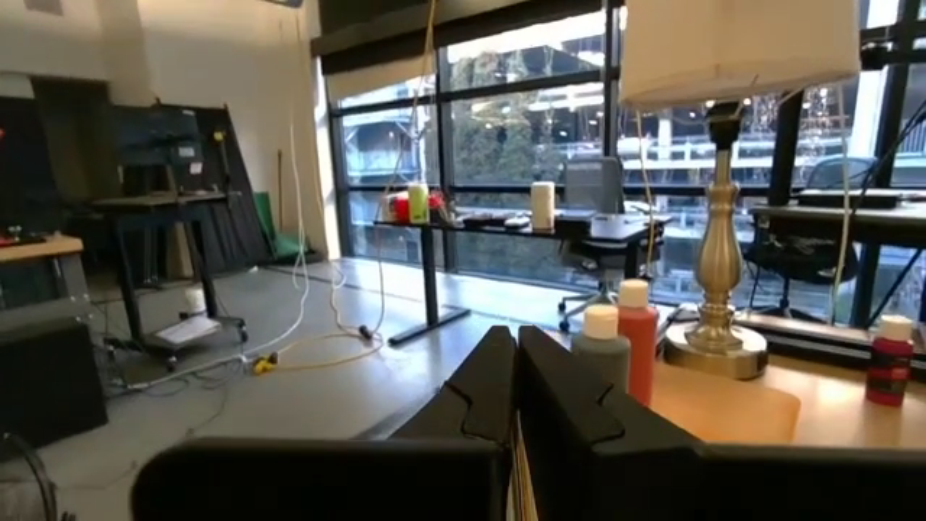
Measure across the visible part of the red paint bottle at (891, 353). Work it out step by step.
True size ≈ 10.4 cm
Edge pixels: (883, 404), (898, 316)
Size in pixels = √((898 - 883)² + (404 - 316)²) = 89 px
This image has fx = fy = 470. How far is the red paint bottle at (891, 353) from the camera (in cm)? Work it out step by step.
Depth = focal length × true size / size in pixels = 470 × 10.4 / 89 = 54.9 cm
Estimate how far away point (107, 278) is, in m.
3.593
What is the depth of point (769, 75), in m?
0.469
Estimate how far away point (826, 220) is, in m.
1.026
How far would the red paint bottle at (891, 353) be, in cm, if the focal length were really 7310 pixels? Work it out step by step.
Depth = focal length × true size / size in pixels = 7310 × 10.4 / 89 = 854.2 cm
